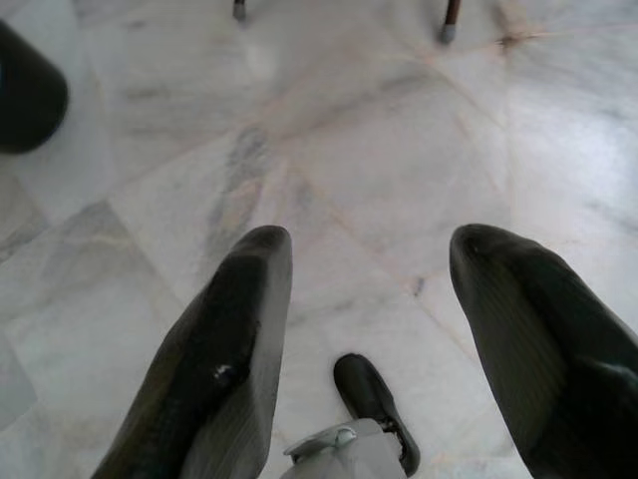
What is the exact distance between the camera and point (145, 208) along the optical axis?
0.788 m

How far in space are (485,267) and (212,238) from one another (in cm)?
69.4

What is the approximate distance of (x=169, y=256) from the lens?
2.457 feet

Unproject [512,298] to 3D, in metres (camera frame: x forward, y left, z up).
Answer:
(0.069, -0.034, -0.011)

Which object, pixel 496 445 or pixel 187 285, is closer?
pixel 496 445

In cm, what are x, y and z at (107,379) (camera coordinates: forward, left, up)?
(73.9, 38.0, -26.5)

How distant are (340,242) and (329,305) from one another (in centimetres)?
10.8

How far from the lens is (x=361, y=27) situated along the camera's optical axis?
2.561ft

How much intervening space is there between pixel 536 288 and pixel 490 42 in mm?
785

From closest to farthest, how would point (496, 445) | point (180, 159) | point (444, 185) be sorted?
1. point (496, 445)
2. point (444, 185)
3. point (180, 159)

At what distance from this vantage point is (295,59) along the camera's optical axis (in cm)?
79.8

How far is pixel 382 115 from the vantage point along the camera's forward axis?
725 mm

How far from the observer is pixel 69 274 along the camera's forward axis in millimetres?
799

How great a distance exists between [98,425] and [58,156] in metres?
0.547

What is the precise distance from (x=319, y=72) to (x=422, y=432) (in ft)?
2.146

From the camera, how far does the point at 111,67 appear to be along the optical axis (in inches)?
33.89

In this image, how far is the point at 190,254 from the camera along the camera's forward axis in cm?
74.0

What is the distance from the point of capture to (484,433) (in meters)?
0.599

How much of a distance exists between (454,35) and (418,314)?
50.1 cm

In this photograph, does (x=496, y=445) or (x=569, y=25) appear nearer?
(x=496, y=445)

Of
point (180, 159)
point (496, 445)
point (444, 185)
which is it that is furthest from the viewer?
point (180, 159)

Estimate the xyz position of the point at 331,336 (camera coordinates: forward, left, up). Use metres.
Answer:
(0.667, -0.027, -0.168)
